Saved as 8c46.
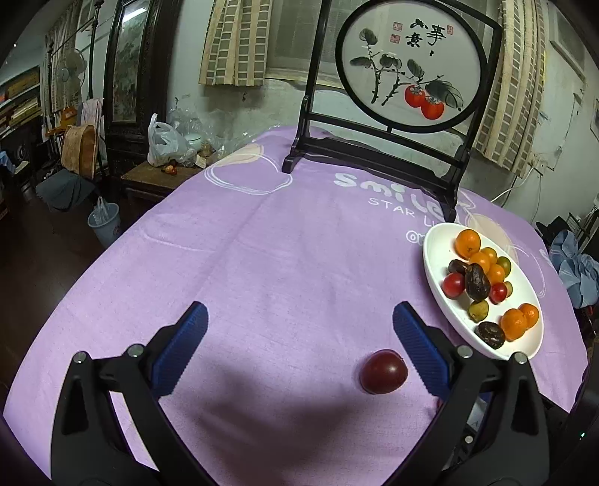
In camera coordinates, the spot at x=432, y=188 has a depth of 420 mm.
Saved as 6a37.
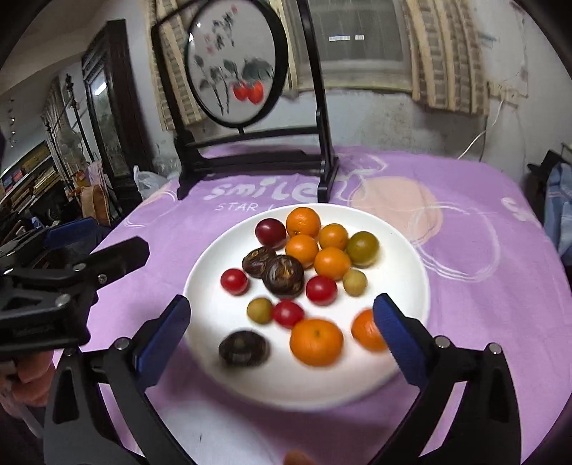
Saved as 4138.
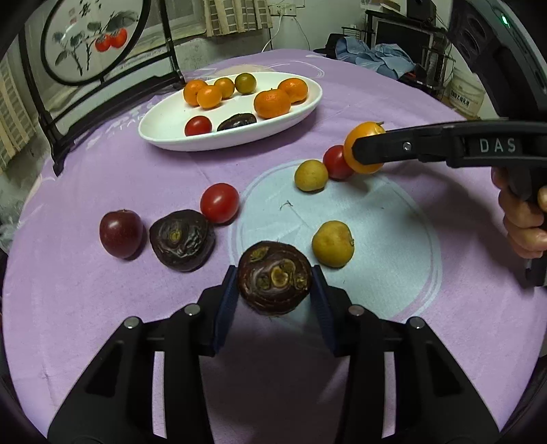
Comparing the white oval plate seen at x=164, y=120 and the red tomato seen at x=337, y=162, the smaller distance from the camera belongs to the red tomato.
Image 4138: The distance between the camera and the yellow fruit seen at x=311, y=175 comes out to 155 mm.
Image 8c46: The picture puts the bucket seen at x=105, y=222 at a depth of 971 mm.
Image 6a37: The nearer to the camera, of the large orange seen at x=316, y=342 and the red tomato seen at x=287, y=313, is the large orange.
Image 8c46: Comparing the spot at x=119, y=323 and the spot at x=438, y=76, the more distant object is the spot at x=438, y=76.
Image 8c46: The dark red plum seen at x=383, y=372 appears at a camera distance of 140 mm.
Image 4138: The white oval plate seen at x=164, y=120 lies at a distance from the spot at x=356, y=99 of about 297 mm.
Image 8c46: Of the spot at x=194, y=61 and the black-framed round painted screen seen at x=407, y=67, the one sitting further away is the spot at x=194, y=61.
